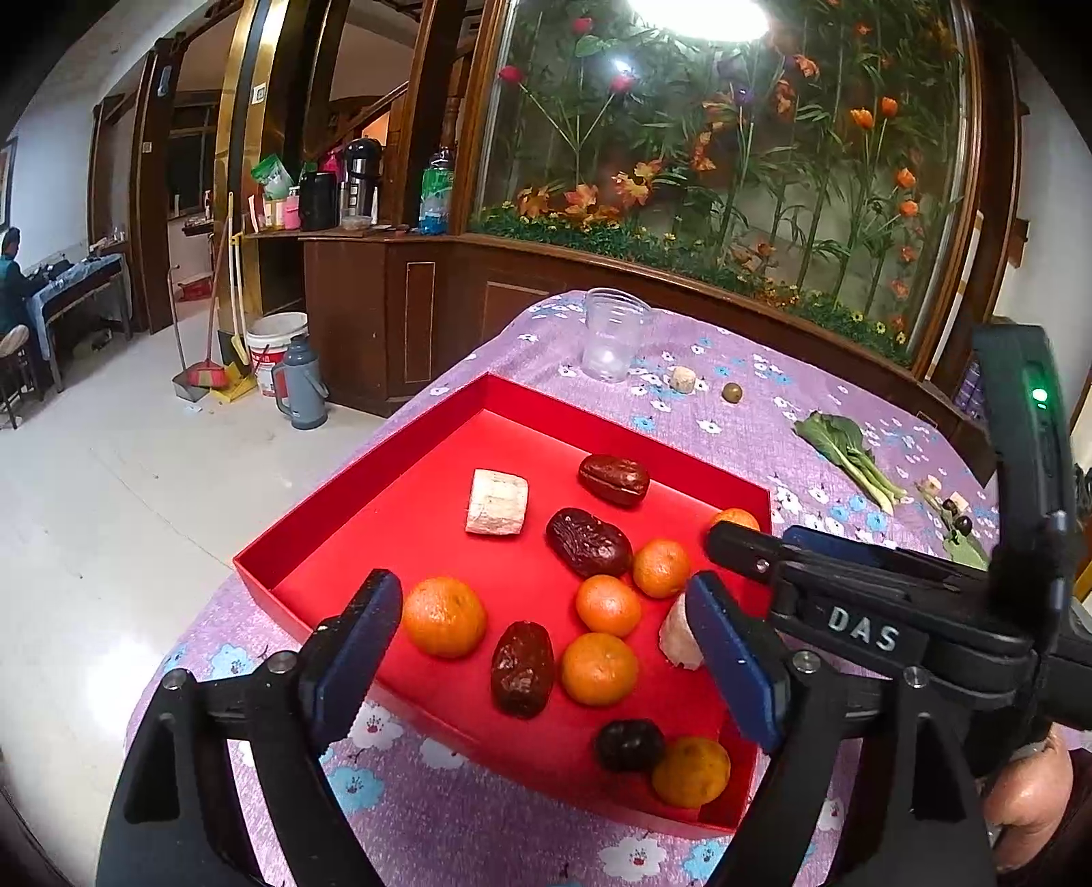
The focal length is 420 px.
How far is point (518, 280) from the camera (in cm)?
133.5
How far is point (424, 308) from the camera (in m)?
1.421
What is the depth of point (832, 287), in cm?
113.7
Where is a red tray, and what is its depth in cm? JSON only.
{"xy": [396, 510], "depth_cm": 23.3}
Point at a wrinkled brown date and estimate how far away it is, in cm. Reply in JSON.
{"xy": [593, 546], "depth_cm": 21.2}
